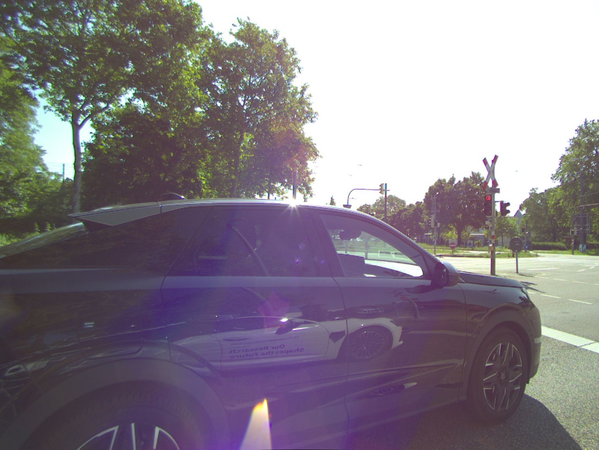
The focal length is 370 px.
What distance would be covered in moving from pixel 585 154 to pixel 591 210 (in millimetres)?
10982

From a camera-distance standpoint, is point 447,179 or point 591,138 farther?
point 447,179

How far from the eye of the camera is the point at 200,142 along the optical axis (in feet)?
79.7

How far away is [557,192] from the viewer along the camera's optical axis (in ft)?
175

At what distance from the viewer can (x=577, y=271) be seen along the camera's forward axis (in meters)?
14.7

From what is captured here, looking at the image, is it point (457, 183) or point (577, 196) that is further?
point (457, 183)

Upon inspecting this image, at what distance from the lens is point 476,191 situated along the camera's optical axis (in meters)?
64.3

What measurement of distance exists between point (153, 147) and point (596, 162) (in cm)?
5522

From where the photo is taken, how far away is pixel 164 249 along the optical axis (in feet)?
6.03

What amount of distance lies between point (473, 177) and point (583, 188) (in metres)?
17.4

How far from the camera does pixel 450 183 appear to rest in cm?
6155

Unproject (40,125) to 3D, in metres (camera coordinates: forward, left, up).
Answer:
(20.77, 14.45, 5.32)

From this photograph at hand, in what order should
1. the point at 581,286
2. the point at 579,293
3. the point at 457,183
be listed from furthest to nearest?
the point at 457,183, the point at 581,286, the point at 579,293

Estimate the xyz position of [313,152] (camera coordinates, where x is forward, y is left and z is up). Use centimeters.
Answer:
(2655, -102, 502)

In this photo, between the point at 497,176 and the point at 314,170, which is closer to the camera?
the point at 497,176

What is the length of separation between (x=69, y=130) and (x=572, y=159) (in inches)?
2372

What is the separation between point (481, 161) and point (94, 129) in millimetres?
17376

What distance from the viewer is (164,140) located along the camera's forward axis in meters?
25.9

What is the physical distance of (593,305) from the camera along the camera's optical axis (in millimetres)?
7531

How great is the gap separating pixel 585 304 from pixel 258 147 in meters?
17.0

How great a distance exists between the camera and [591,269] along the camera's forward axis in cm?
1591

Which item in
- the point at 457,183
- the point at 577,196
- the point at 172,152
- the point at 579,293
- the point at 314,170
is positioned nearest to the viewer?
the point at 579,293

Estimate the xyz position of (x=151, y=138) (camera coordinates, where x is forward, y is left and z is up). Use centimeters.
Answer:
(2682, 1075, 598)
